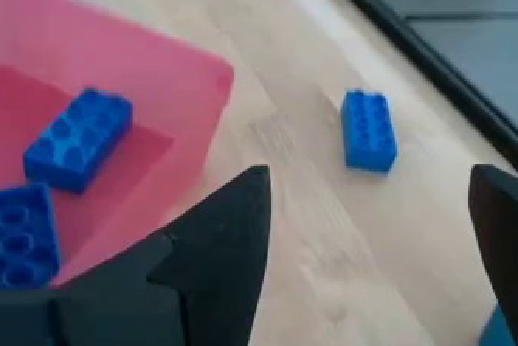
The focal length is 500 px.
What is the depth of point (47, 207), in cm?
23.2
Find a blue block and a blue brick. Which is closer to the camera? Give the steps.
Blue block: pixel (65, 155), depth ≈ 26.5 cm
Blue brick: pixel (14, 228), depth ≈ 22.2 cm
Depths: 22.2 < 26.5
Answer: blue brick
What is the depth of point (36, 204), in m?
0.24
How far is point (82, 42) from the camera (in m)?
0.30
